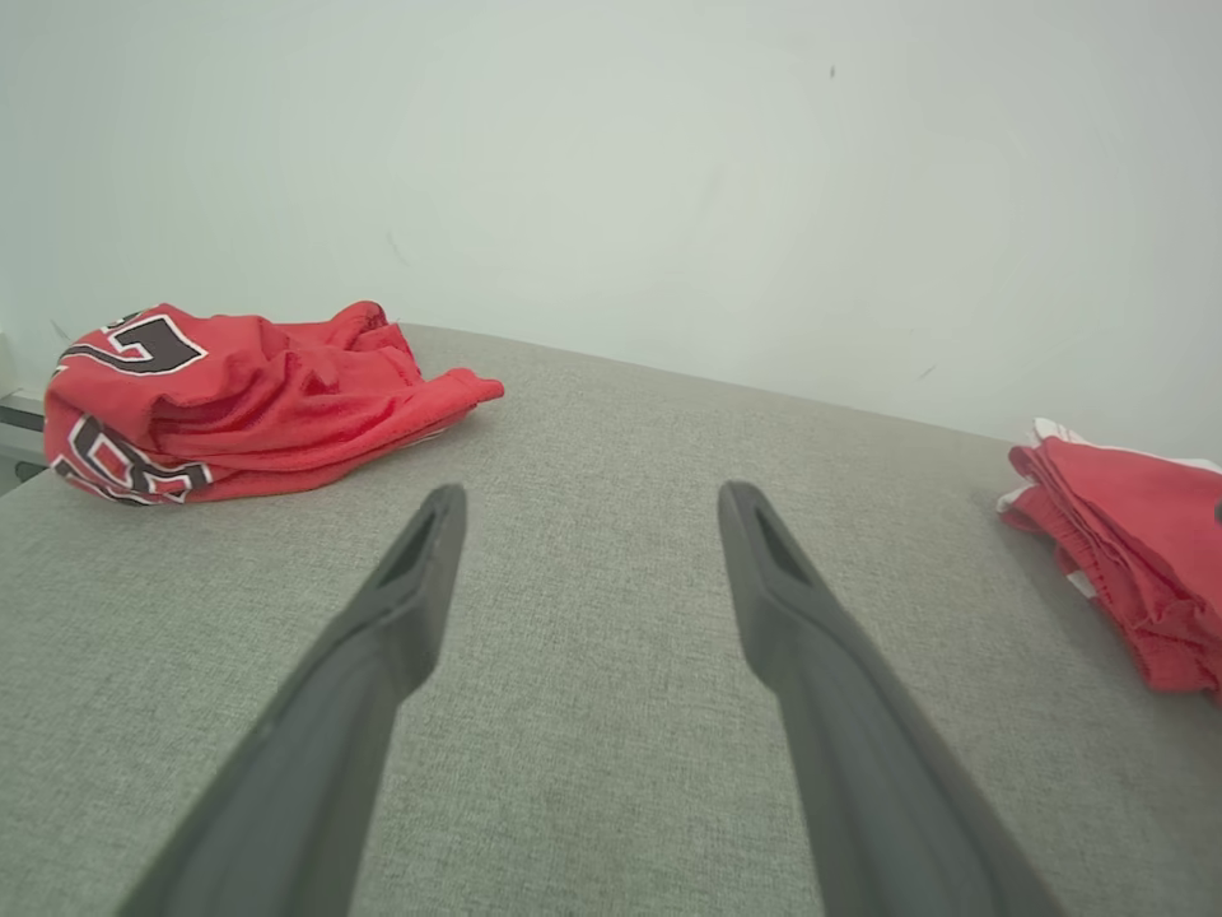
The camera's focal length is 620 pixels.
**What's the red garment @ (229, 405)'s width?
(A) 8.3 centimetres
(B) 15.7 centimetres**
A

